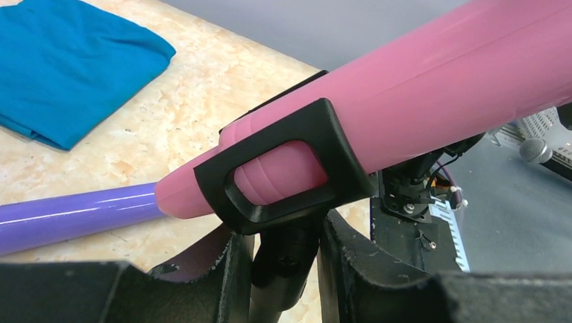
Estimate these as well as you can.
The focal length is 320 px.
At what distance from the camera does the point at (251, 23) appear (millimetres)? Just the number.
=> 692
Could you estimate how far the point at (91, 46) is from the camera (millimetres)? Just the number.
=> 418
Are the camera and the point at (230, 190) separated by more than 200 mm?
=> Nope
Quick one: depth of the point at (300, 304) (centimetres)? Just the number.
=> 28.5
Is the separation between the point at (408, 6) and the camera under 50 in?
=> Yep
